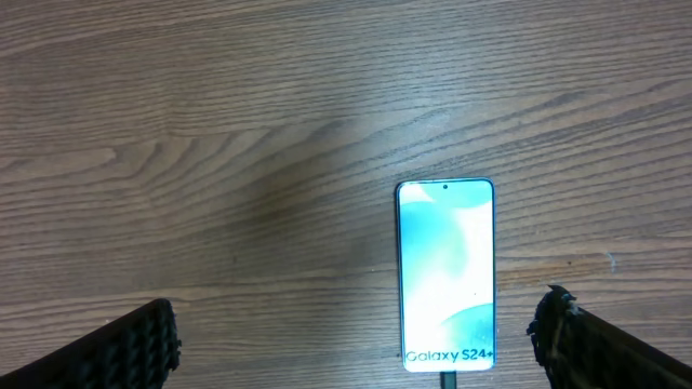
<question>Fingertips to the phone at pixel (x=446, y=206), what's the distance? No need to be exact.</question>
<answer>19 cm</answer>
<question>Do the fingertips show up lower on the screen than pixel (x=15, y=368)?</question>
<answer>no</answer>
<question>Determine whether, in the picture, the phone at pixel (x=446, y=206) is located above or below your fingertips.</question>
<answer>above</answer>
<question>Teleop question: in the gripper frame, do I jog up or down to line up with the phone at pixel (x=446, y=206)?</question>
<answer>down</answer>
